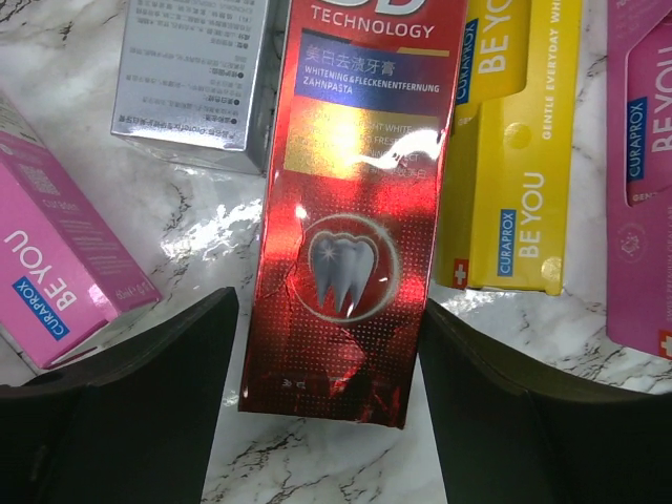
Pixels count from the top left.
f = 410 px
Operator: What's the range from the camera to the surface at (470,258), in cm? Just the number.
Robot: 13
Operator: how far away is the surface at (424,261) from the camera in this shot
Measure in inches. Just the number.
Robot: 5
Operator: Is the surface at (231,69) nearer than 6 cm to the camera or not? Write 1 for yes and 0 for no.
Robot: 0
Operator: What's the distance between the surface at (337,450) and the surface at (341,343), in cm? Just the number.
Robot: 7
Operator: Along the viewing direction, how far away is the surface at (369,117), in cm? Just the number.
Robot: 13
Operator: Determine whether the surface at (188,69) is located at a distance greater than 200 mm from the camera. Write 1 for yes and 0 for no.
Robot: 0
